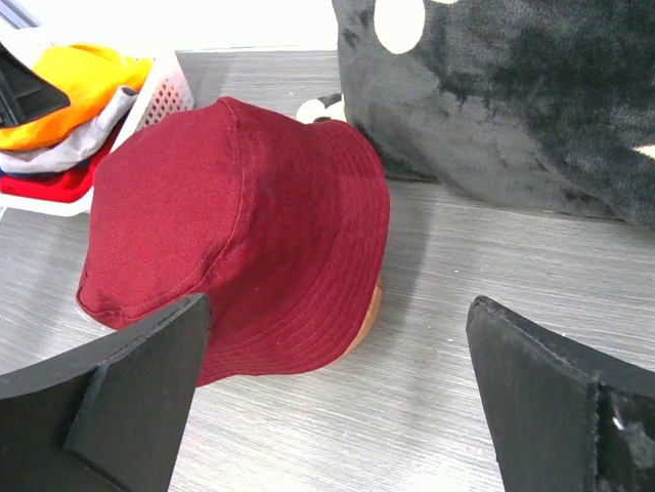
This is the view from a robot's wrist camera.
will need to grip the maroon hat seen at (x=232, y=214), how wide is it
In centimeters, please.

About 19.1 cm across.

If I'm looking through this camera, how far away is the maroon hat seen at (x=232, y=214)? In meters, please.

Roughly 0.236 m from the viewpoint.

